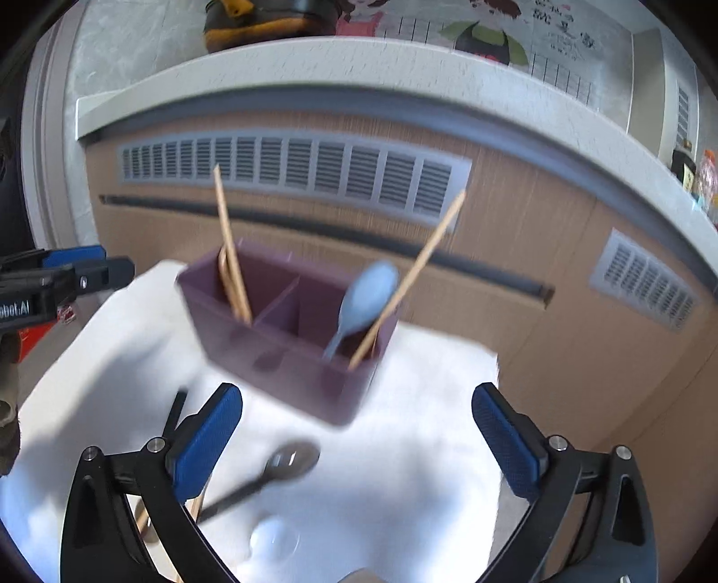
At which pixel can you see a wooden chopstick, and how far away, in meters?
(231, 251), 0.244 meters

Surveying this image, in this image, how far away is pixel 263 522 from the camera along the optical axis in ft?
0.503

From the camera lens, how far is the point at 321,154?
266 mm

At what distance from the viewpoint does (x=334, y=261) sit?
339 mm

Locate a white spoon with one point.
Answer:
(274, 538)

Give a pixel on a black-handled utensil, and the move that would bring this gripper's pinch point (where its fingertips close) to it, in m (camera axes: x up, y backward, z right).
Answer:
(173, 417), offset (-0.073, -0.075, -0.178)

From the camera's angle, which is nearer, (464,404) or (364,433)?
(364,433)

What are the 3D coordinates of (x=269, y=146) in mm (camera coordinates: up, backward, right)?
(181, -272, -104)

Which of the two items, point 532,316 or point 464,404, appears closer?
point 464,404

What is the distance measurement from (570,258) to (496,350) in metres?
0.161

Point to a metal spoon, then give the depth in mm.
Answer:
(292, 460), 195 mm

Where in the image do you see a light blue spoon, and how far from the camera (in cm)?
(364,301), 21.7 cm

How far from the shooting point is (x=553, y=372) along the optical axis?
1.121ft

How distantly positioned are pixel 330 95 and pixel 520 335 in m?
0.370

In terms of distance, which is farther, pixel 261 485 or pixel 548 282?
pixel 548 282

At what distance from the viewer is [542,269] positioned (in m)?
0.270

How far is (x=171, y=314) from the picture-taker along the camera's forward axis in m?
0.310

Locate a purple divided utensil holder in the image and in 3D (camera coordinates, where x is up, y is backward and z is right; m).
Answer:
(287, 354), at (-0.036, -0.186, -0.049)

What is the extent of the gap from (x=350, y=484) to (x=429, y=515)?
0.070 metres

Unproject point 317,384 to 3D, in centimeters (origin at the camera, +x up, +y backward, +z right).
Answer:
(-6.0, -19.6, -3.0)

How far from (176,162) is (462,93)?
1.255 ft

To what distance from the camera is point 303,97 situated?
0.231 meters

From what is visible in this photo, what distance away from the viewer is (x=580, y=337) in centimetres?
29.8
